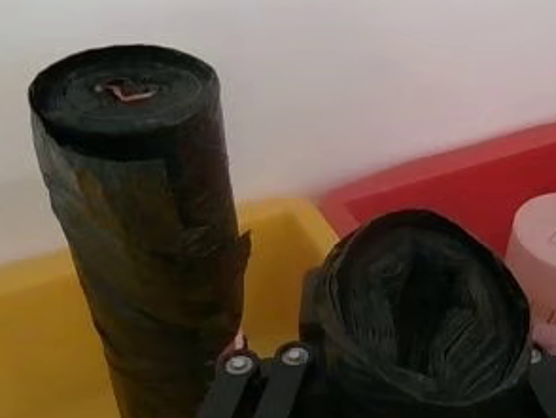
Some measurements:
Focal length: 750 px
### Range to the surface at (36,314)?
It's about 28.5 cm away.

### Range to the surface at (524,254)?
It's about 26.2 cm away.

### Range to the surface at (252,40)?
It's about 29.2 cm away.

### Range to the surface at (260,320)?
It's about 31.7 cm away.

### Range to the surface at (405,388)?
It's about 12.9 cm away.

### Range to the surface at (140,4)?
It's about 26.8 cm away.

